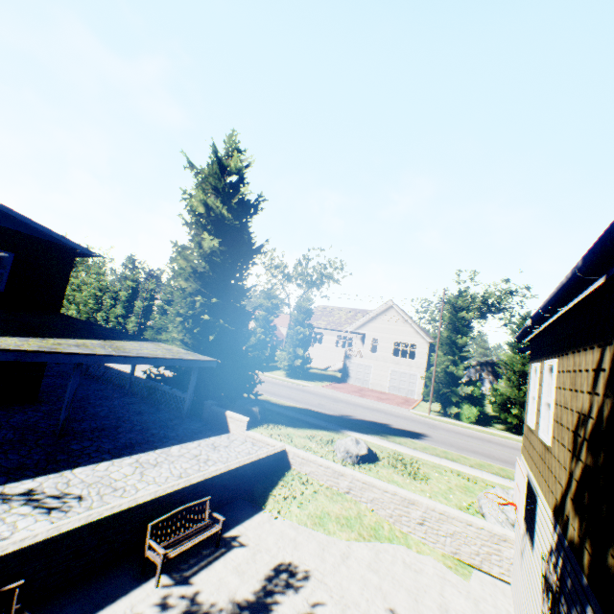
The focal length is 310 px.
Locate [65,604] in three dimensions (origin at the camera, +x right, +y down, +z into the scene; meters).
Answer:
(-4.51, 5.56, 5.73)

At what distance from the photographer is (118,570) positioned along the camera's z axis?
6.70 metres

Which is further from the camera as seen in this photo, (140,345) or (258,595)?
(140,345)

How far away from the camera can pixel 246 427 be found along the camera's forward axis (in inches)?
535

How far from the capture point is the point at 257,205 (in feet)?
55.5

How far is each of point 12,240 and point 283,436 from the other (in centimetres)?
1418

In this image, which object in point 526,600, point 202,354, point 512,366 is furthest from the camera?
point 512,366

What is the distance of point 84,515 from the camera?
20.5ft

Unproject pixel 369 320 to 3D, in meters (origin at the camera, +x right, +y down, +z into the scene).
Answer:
(8.16, 1.81, 39.88)

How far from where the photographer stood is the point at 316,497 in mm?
10672

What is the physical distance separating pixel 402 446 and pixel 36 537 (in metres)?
15.0

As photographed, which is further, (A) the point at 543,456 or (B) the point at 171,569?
(B) the point at 171,569

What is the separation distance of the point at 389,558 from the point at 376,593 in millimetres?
1538

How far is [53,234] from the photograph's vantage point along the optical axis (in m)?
13.0

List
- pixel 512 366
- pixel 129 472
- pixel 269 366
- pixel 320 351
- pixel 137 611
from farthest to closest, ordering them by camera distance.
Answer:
pixel 320 351, pixel 269 366, pixel 512 366, pixel 129 472, pixel 137 611

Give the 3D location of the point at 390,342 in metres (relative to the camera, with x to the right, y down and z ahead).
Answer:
(10.40, 4.34, 38.03)

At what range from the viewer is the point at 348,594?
716 cm

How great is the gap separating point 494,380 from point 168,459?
6057cm

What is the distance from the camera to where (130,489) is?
317 inches

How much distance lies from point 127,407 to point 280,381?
19.8m

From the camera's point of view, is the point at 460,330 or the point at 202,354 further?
the point at 460,330

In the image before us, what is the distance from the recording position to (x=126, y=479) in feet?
28.0

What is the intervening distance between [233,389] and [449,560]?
39.5 ft
